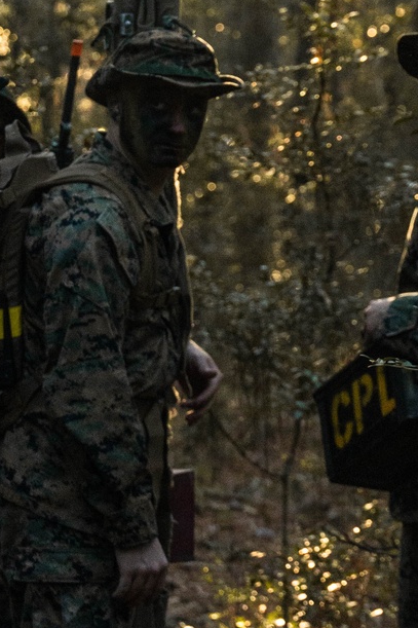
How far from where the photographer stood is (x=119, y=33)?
5.44 metres

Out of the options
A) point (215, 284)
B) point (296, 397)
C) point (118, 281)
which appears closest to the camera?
point (118, 281)

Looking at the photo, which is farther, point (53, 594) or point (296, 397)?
point (296, 397)

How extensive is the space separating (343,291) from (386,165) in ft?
2.25

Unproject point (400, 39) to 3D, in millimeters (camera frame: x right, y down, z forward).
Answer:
(606, -870, 5037)

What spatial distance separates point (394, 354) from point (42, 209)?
45.6 inches

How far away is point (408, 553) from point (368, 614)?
7.99 feet

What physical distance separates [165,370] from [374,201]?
3.10 m

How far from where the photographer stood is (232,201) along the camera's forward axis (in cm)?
1404

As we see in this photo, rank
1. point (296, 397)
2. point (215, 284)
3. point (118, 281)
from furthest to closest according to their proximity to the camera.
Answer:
1. point (215, 284)
2. point (296, 397)
3. point (118, 281)

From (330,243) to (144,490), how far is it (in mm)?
3227

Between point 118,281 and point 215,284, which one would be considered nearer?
point 118,281

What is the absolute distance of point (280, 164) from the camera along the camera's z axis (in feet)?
24.6

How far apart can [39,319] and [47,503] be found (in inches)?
21.0

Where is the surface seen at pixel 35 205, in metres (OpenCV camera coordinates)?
(-0.50, -0.32, 4.68)

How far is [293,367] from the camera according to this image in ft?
25.0

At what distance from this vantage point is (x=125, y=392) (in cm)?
446

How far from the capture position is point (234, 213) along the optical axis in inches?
551

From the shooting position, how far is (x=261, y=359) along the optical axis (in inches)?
306

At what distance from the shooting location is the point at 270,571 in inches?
323

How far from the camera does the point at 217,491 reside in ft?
38.3

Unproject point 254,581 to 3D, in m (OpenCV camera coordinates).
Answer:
(0.19, 1.15, 6.83)

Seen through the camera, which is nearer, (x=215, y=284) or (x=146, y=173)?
(x=146, y=173)
